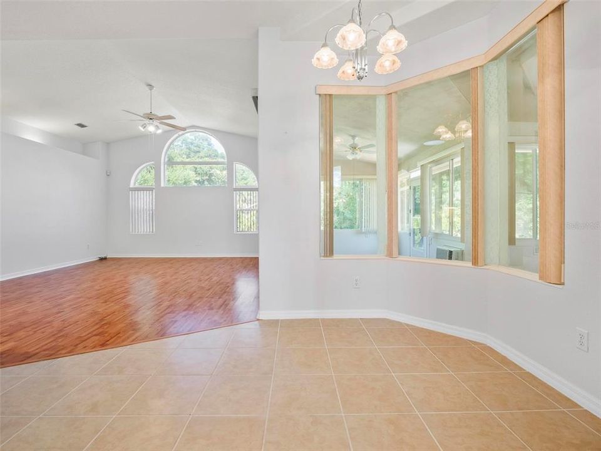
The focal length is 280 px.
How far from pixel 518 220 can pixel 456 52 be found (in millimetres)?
1714

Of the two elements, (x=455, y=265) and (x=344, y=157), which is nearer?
(x=455, y=265)

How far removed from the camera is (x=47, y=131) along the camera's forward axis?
7.12 m

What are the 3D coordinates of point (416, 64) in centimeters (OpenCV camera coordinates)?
(123, -172, 294)

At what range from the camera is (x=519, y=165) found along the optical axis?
2.34 meters

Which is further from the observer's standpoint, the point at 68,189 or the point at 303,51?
the point at 68,189

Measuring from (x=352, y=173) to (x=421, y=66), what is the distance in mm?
1304

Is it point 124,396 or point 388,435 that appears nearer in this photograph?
point 388,435

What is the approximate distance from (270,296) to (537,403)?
2333 millimetres

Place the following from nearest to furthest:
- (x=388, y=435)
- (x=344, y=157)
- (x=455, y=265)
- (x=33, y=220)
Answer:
(x=388, y=435), (x=455, y=265), (x=344, y=157), (x=33, y=220)

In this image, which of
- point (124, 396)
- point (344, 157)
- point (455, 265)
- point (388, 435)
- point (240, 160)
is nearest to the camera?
point (388, 435)

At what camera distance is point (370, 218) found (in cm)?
328

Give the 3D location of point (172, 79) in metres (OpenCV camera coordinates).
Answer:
(-2.44, -2.79, 5.26)

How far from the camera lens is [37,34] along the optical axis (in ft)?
10.2

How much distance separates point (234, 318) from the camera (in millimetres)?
3232

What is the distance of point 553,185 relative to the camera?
76.0 inches

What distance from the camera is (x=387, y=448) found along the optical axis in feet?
4.53

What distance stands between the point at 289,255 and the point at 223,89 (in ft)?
13.2

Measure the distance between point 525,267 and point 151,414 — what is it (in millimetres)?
2915

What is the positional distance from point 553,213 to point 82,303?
17.7ft

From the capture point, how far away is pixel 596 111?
1.67m

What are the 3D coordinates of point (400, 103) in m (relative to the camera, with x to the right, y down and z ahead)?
(1.13, -1.37, 3.09)

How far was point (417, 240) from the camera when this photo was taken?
121 inches
